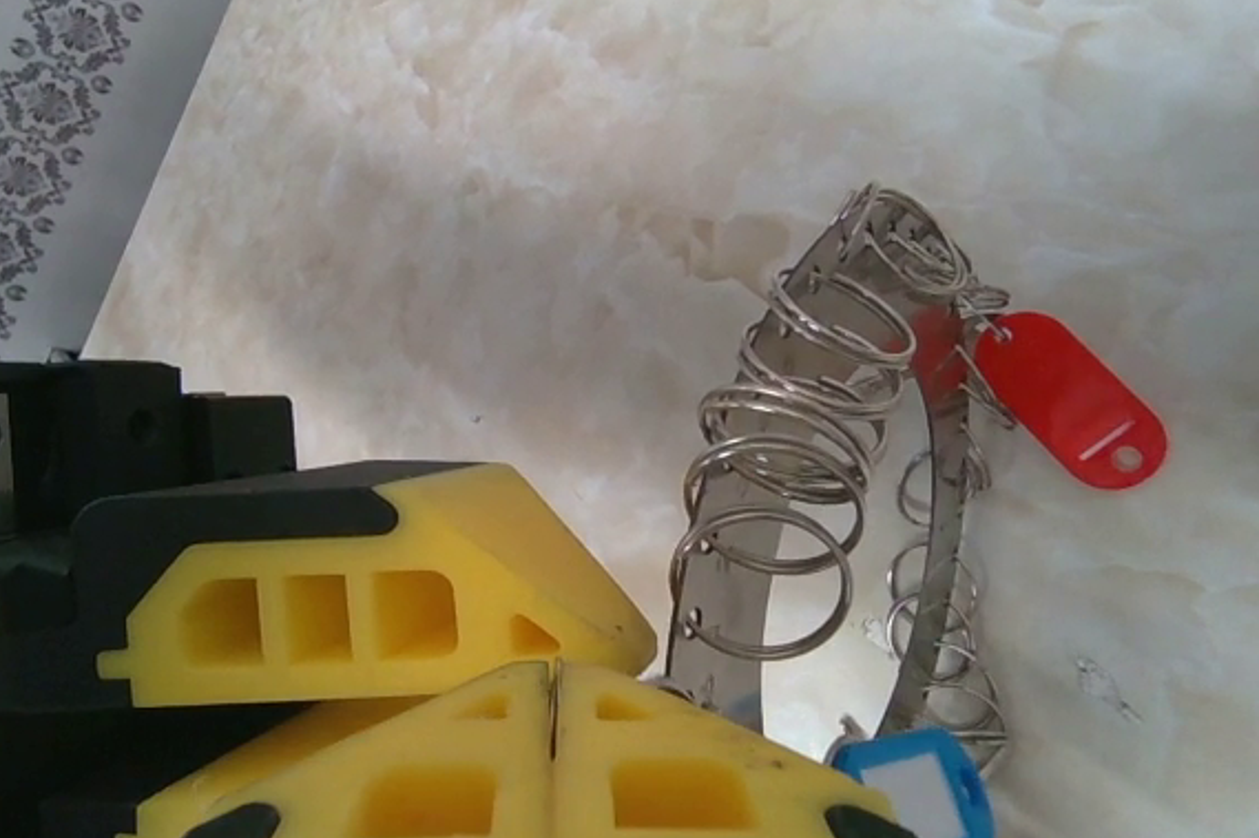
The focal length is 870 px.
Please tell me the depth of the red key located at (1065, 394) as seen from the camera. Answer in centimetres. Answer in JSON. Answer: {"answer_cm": 20.3}
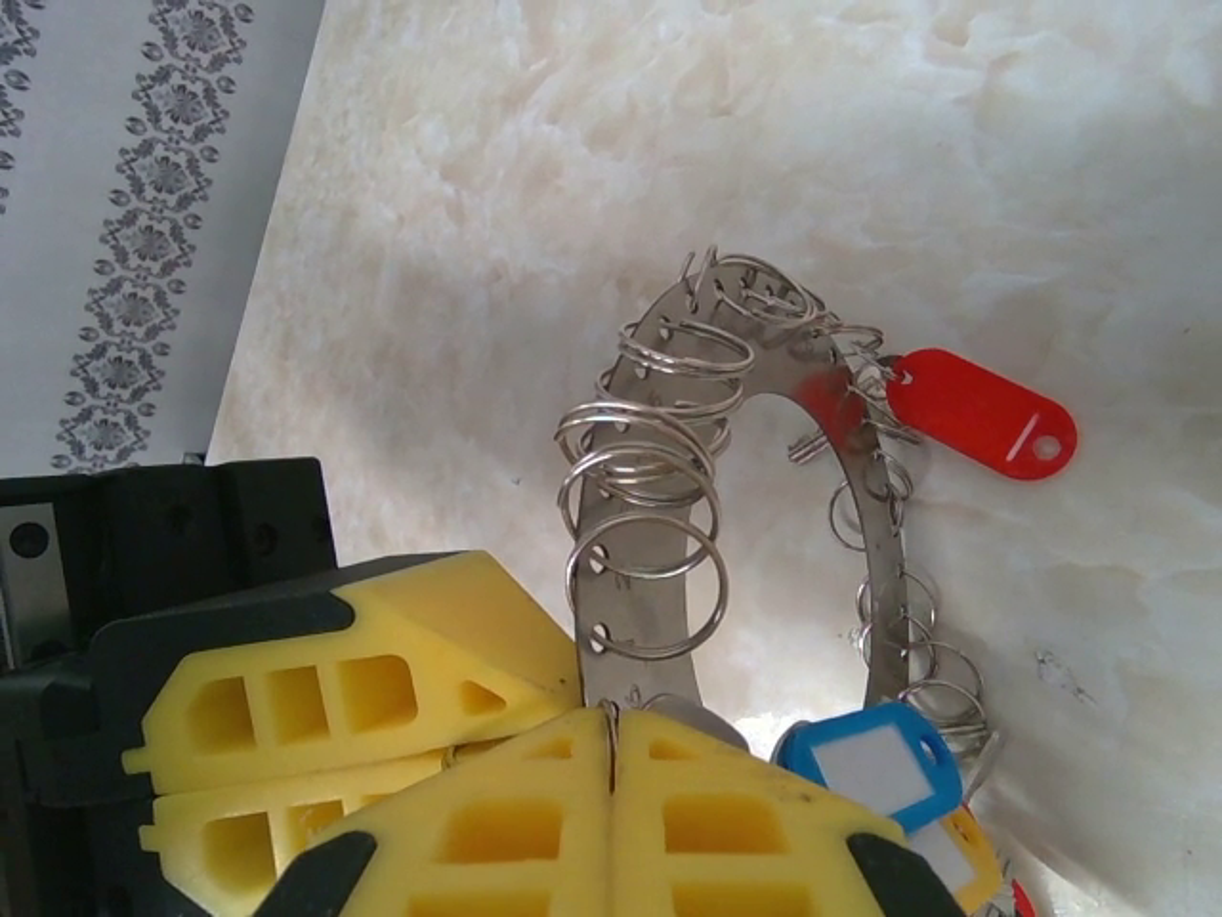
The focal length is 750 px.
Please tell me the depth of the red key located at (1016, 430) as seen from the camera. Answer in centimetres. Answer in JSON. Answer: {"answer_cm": 19.2}
